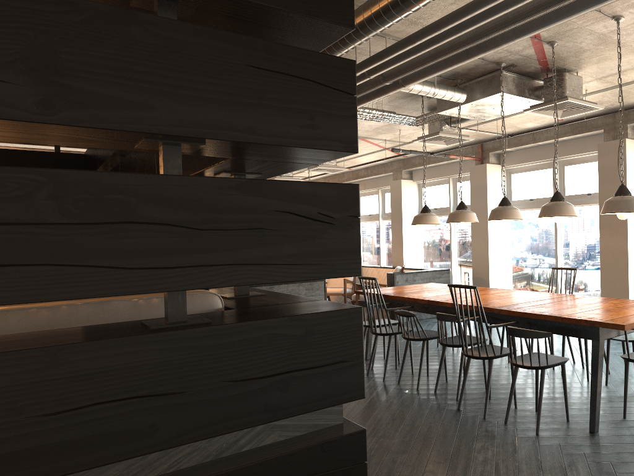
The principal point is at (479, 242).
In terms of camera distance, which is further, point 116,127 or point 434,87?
point 434,87

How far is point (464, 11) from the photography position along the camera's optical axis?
3.05 m

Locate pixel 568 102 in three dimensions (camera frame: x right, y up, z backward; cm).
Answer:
(87, 140, -514)

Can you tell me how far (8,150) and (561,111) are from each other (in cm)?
540

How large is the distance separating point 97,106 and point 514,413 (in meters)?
3.52

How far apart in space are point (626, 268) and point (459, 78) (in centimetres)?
341

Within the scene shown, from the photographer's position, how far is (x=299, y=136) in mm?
1492

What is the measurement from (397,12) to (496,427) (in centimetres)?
291

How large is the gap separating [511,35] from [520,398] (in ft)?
9.53

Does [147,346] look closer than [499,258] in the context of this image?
Yes

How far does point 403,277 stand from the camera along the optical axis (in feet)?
28.2

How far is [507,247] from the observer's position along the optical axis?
9.44 metres

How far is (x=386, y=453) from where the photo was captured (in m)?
3.37

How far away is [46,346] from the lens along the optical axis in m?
1.12

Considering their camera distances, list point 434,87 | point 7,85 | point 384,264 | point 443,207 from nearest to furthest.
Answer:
point 7,85, point 434,87, point 443,207, point 384,264

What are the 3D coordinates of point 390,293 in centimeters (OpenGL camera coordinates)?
(-100, -56, -579)

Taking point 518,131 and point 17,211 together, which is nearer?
point 17,211

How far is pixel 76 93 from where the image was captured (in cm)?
115

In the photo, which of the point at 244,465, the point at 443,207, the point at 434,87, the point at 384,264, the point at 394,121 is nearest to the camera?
the point at 244,465

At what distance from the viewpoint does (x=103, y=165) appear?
166 inches

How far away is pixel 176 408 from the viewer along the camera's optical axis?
4.20 feet

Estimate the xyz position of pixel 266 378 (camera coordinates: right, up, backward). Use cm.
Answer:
(-59, -37, -143)

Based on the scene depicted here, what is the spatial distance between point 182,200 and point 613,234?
6417 mm
